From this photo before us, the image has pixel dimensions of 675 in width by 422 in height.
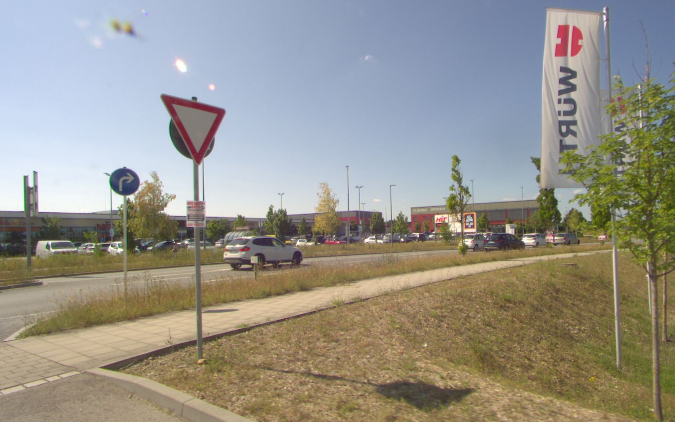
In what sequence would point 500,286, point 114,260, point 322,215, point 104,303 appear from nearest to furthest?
point 104,303
point 500,286
point 114,260
point 322,215

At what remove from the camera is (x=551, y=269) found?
14686 millimetres

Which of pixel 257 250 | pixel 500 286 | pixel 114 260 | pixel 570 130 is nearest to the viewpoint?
pixel 570 130

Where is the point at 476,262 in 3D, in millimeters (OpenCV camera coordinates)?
(6828, 2463, 19314)

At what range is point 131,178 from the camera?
8.89 m

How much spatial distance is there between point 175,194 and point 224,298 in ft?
77.5

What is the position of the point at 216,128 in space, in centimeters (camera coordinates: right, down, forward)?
(-149, -97, 492)

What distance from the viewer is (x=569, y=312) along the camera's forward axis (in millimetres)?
11083

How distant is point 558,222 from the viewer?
29.5 meters

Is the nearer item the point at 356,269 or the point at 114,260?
the point at 356,269

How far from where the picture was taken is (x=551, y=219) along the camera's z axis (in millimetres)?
29643

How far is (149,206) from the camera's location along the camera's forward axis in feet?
97.9

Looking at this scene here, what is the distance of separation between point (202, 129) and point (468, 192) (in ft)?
63.3

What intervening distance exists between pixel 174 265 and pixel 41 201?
702 cm

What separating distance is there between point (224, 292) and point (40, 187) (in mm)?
15169

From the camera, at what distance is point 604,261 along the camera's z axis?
69.6 feet

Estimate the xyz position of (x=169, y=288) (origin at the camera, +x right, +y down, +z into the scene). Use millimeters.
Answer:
(-3631, 1607, 8492)

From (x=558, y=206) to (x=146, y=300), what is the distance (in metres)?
29.8

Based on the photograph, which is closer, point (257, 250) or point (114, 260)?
point (257, 250)

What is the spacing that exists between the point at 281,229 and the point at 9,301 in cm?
3486

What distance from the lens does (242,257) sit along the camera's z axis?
703 inches

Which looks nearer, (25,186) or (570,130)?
(570,130)

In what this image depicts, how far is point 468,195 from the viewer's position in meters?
21.9
